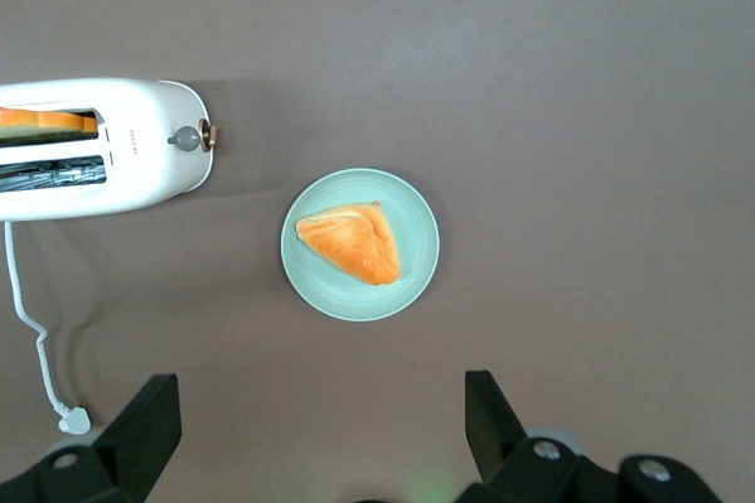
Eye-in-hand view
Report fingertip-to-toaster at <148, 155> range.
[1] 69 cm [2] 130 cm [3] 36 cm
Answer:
3
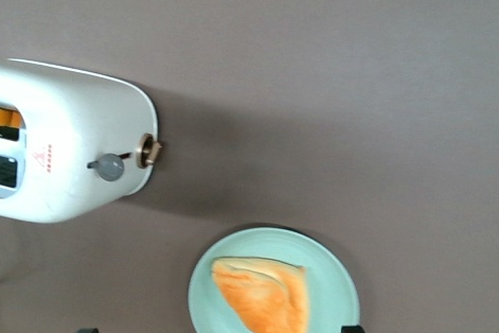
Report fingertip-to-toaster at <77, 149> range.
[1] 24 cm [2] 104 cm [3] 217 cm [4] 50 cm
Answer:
1
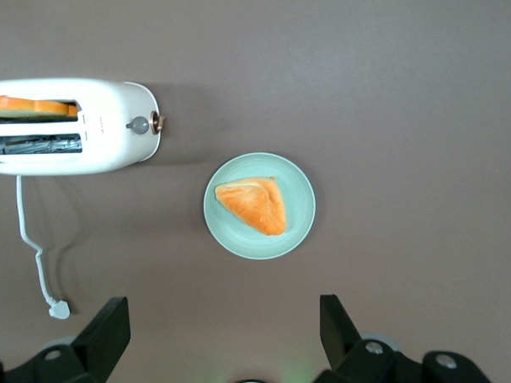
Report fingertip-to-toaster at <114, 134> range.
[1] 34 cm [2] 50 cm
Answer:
1
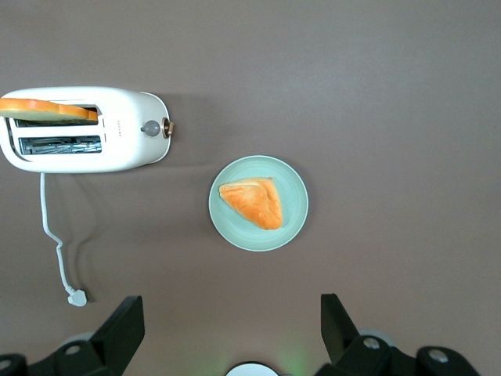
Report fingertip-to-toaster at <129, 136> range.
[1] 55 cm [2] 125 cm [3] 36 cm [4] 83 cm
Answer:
3
